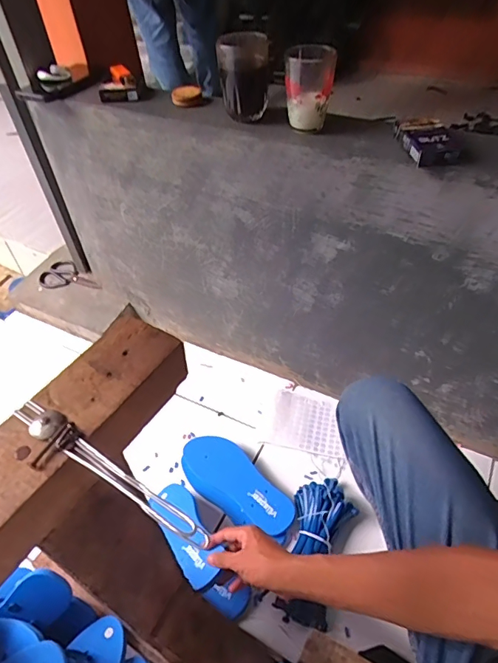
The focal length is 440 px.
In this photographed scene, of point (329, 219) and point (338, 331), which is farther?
point (338, 331)

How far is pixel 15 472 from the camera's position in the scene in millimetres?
249

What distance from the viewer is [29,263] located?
141.5 centimetres

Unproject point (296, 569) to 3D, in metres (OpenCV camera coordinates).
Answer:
(0.055, 0.275, 0.513)

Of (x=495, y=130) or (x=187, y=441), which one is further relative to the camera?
(x=495, y=130)

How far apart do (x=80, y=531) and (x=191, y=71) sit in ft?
5.887

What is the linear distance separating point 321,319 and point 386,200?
261mm

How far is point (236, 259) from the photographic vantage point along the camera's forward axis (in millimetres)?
810

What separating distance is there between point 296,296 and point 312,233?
140 millimetres

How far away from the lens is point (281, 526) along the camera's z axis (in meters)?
0.742

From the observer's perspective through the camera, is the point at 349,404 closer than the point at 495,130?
Yes

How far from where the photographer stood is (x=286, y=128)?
618mm

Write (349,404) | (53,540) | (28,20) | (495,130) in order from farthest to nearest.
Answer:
(495,130) → (28,20) → (349,404) → (53,540)

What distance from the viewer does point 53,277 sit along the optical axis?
1148mm

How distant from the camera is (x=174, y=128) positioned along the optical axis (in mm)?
679

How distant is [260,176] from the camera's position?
2.161 feet

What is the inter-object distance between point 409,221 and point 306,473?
481 millimetres

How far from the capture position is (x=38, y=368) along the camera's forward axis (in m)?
1.036

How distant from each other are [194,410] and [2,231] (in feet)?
2.949

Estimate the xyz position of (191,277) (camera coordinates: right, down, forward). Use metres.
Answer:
(-0.116, -0.110, 0.900)

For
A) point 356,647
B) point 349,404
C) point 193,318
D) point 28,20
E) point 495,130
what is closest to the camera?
point 349,404

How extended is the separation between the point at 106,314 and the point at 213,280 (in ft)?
1.113

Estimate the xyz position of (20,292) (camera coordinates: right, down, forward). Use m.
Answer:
(-0.592, -0.102, 1.148)
